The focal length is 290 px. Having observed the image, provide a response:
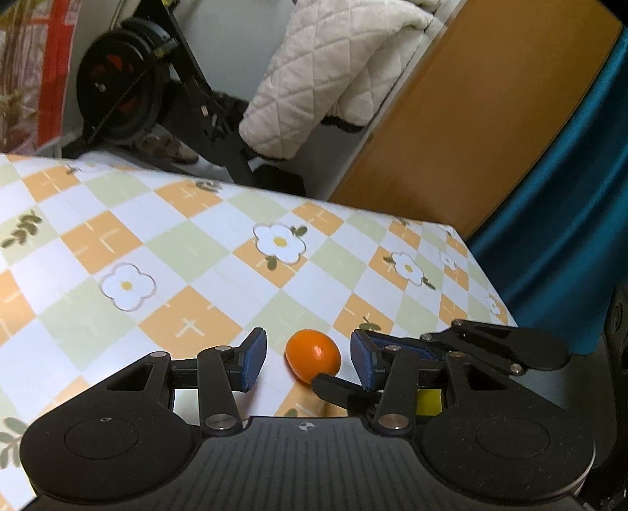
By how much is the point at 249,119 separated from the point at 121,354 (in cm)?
60.2

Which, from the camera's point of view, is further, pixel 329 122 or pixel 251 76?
pixel 251 76

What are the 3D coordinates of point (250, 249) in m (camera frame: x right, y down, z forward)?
(-0.053, -0.016, 0.268)

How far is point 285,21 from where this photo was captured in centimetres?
78.0

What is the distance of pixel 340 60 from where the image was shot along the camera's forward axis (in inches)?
19.56

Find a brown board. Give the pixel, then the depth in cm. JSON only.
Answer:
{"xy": [471, 118], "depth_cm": 42.8}

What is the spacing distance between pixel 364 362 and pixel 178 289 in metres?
0.15

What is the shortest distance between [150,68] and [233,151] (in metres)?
0.41

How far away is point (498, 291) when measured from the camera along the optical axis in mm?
576

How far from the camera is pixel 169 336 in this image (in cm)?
18.0

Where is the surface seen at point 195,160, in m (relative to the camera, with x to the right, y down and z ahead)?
(-0.467, -0.444, 1.109)

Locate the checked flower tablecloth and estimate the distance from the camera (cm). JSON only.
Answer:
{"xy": [188, 256], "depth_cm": 23.1}

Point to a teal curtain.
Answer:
(569, 216)

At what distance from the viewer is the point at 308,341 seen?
193 millimetres

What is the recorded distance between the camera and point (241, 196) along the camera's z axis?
0.32 meters

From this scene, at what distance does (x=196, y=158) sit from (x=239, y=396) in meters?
1.16

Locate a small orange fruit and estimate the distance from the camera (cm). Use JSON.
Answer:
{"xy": [313, 356], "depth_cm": 18.7}

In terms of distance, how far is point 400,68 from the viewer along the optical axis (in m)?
0.55

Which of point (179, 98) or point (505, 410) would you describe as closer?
point (505, 410)

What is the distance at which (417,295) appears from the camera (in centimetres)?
34.0

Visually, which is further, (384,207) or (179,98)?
(179,98)
